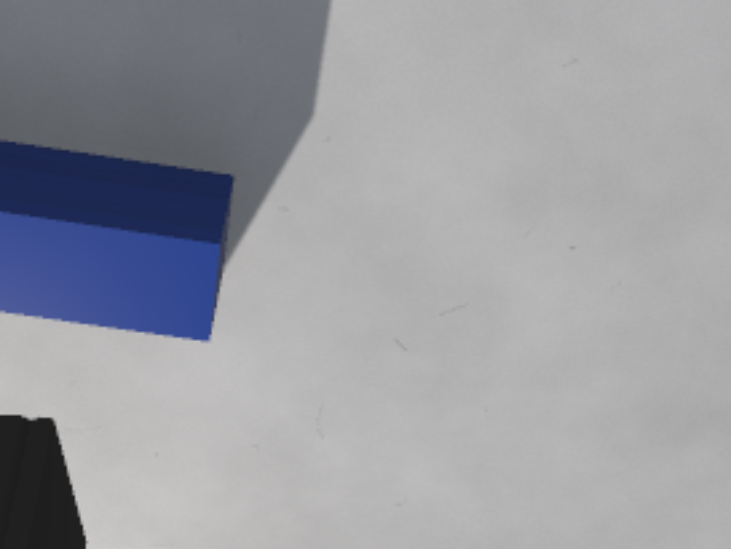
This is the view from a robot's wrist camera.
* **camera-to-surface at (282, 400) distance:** 420 millimetres
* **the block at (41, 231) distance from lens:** 341 millimetres
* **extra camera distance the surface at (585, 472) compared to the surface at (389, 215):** 60 millimetres
